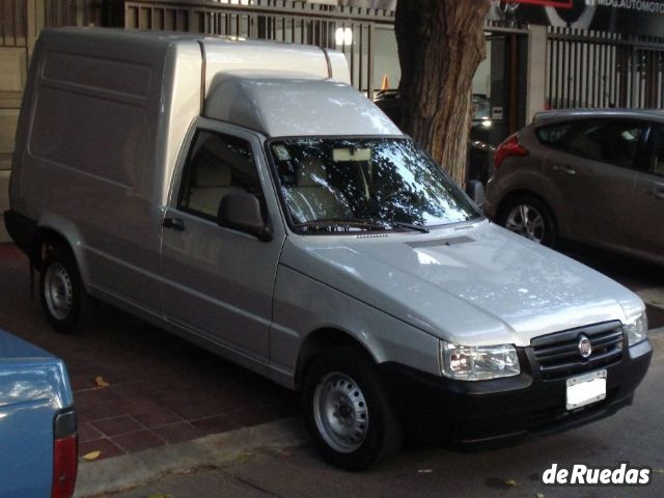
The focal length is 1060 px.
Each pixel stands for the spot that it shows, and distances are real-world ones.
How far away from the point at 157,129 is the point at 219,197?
72 cm

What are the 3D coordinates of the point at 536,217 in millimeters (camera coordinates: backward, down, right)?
(-11141, -333, 2157)

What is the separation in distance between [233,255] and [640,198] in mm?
5167

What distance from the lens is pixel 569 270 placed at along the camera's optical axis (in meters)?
6.31

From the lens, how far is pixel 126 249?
7281 millimetres

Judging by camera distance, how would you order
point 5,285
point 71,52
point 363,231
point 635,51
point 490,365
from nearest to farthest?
1. point 490,365
2. point 363,231
3. point 71,52
4. point 5,285
5. point 635,51

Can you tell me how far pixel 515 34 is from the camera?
50.4ft

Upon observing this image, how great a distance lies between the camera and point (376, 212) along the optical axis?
6457 millimetres

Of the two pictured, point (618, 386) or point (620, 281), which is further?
point (620, 281)

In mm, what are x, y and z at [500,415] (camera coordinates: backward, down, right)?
(-5211, 820, 830)

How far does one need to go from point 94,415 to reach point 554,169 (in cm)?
614

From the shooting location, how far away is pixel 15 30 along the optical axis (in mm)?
11336

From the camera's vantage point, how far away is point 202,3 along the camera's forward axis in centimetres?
1207

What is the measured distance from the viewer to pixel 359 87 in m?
13.7

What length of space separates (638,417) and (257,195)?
2.83 metres

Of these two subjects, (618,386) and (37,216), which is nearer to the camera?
(618,386)

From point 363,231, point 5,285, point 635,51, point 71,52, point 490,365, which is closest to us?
point 490,365

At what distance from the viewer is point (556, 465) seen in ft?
19.3

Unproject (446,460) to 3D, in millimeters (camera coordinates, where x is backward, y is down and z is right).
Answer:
(-5918, 1180, 641)

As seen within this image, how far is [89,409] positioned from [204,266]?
1112 mm

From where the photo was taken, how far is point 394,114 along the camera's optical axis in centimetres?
1388

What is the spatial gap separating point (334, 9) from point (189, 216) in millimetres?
7177

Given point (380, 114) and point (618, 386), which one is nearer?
point (618, 386)
